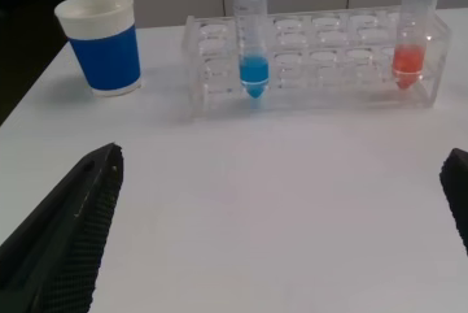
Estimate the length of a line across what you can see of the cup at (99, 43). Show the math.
True size ~ 6.3 cm
Endpoints: (72, 47), (136, 40)
Size in the image = sqrt((136 - 72)**2 + (47 - 40)**2) = 64 px
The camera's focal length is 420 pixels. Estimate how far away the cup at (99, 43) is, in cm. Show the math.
Distance from the camera = focal length * true size / size in the image = 420 * 6.3 / 64 = 41.3 cm
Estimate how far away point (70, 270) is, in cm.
8.3
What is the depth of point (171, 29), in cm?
59.2
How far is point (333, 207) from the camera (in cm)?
31.7
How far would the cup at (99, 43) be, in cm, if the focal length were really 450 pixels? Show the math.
Distance from the camera = focal length * true size / size in the image = 450 * 6.3 / 64 = 44.3 cm
